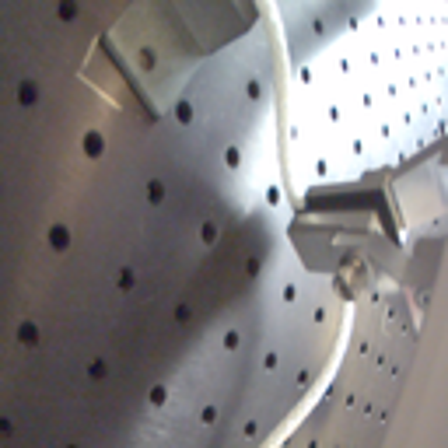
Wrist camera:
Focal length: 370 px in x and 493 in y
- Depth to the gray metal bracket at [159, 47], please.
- about 0.118 m
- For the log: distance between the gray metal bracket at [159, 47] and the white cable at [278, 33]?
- about 0.040 m
